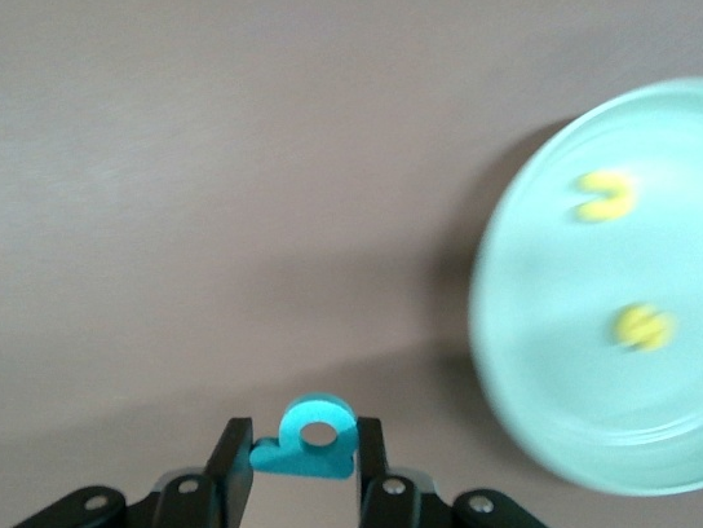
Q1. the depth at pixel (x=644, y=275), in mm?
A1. 259 mm.

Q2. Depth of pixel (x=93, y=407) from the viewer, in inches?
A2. 9 in.

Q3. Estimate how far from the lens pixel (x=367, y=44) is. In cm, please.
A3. 23 cm.

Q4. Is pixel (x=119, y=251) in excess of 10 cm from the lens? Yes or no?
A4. Yes.

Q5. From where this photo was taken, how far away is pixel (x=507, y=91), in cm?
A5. 25 cm.

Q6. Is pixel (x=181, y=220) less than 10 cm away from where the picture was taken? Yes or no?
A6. No.

